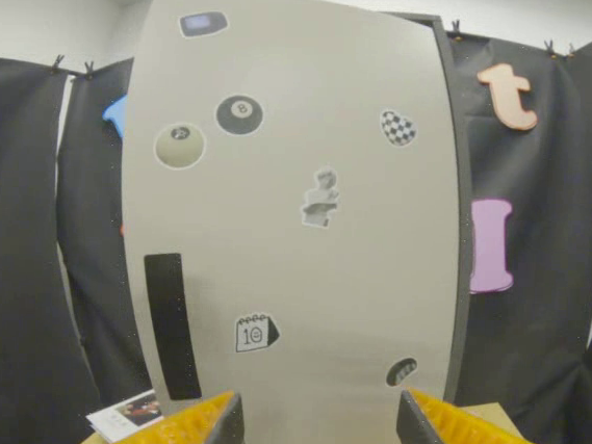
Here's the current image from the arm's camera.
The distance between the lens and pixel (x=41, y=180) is 91.9 cm.
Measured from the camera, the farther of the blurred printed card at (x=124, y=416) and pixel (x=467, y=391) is pixel (x=467, y=391).
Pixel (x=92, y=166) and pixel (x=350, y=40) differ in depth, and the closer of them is pixel (x=350, y=40).
